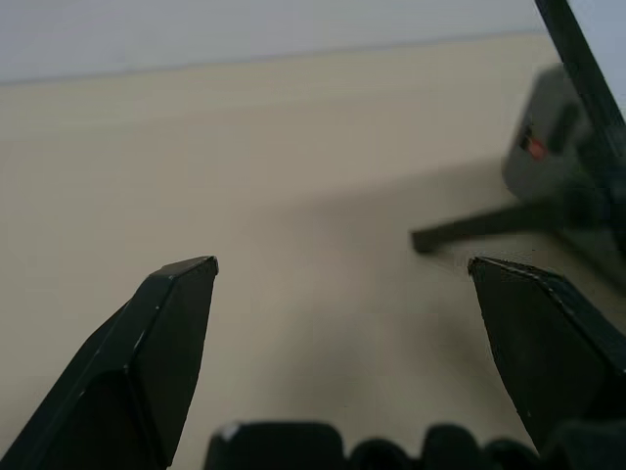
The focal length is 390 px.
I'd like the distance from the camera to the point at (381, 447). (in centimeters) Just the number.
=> 5.6
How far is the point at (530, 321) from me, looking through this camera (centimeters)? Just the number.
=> 7.6
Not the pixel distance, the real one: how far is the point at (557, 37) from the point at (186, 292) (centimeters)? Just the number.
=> 11.0
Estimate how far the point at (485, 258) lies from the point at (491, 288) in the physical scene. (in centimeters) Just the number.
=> 0.9
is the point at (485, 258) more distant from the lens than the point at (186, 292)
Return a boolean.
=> true
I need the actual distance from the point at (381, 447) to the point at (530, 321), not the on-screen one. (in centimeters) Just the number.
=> 4.1
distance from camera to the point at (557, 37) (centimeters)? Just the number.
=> 9.7
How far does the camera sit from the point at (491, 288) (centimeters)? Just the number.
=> 9.3
